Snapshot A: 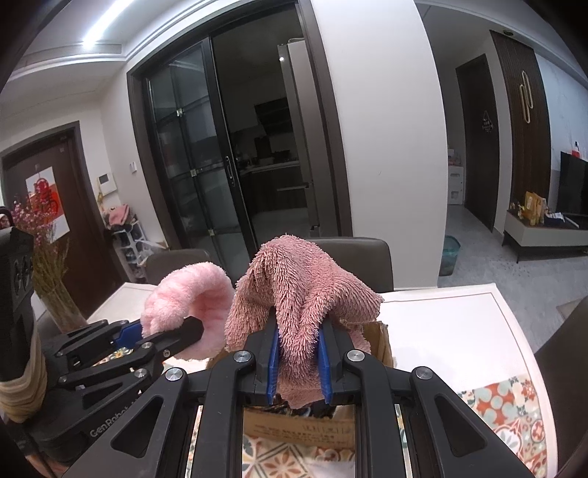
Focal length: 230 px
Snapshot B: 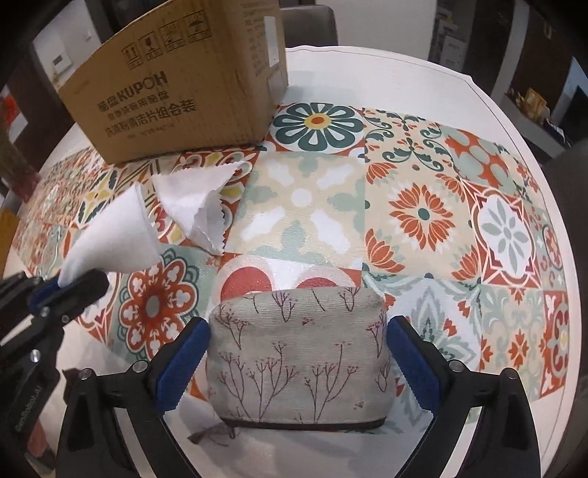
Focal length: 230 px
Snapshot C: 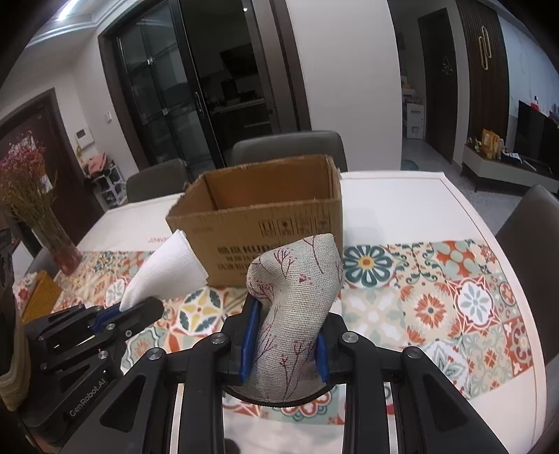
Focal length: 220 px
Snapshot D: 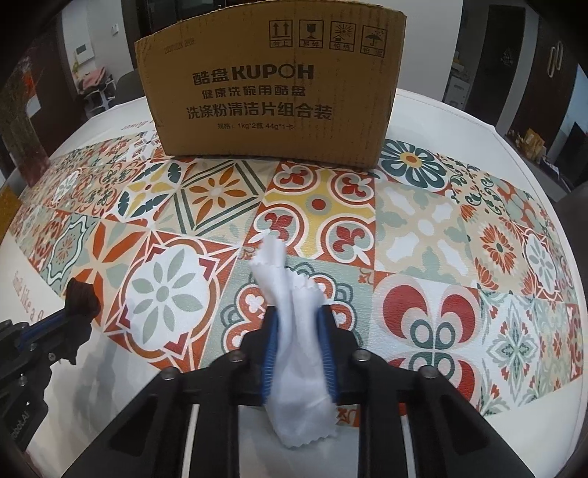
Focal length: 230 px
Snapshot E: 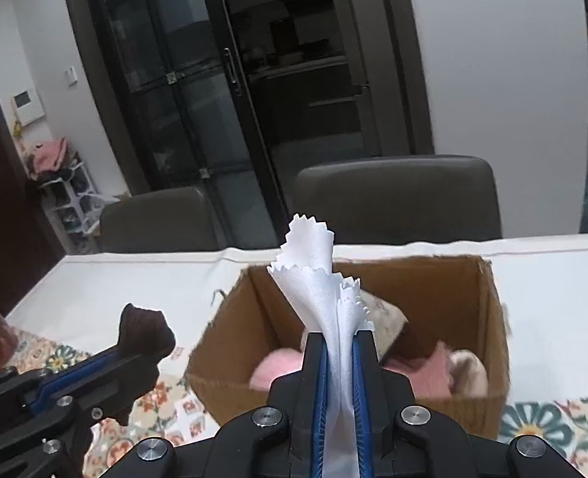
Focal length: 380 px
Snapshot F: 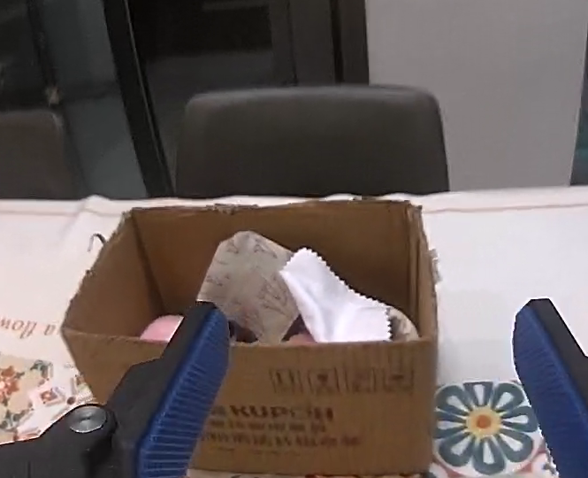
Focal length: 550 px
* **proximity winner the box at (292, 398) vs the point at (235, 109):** box at (292, 398)
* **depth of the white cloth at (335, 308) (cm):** 39
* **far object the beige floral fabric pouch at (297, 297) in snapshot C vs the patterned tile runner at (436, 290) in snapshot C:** patterned tile runner
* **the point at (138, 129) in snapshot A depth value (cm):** 130
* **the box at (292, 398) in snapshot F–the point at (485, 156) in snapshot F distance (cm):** 132
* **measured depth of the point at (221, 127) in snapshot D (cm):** 18
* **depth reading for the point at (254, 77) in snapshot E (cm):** 334
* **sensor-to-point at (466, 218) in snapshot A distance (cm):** 236
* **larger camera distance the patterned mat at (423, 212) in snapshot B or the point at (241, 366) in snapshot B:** patterned mat at (423, 212) in snapshot B
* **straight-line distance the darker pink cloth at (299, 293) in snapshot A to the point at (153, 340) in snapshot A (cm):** 9
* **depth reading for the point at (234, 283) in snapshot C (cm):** 34
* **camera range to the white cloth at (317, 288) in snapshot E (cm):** 13
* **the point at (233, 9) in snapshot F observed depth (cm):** 322
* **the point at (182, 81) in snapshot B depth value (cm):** 12
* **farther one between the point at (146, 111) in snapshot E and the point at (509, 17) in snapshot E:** point at (146, 111) in snapshot E
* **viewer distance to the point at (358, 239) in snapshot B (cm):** 14
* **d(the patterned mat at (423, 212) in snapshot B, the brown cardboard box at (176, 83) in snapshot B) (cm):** 21
